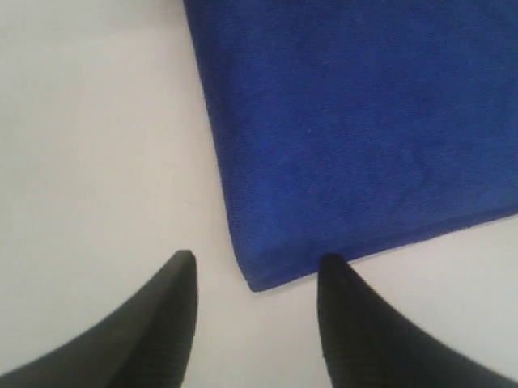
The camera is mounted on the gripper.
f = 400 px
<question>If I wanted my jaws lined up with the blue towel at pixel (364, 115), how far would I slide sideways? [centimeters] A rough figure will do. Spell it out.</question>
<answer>Right: five centimetres</answer>
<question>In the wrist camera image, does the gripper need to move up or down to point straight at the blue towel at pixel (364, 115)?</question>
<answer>Up</answer>
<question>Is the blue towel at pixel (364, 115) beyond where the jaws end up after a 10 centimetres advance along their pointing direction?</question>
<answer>No</answer>
